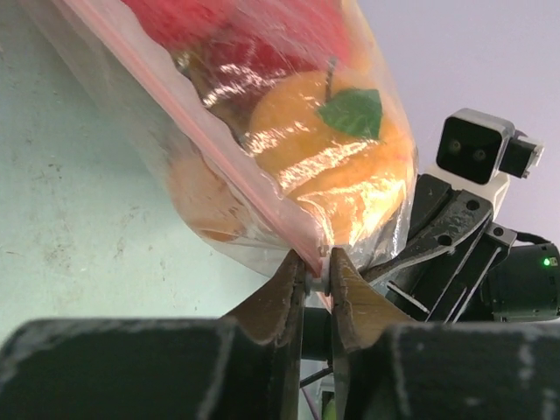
- When handing tools across in bottom-to-top image order, which of the orange-yellow fruit at (343, 174) or the red round fruit at (178, 22) passes over first?
- the orange-yellow fruit
- Reading the photo row by row from the top, which of the red round fruit at (178, 22) or the orange-yellow fruit at (343, 174) would you reach first?
- the red round fruit
- If the aim is to nudge the red round fruit at (178, 22) so it ends up nearer the orange-yellow fruit at (343, 174), should the gripper contact the red round fruit at (178, 22) on its left or right side from the camera's perspective?
- left
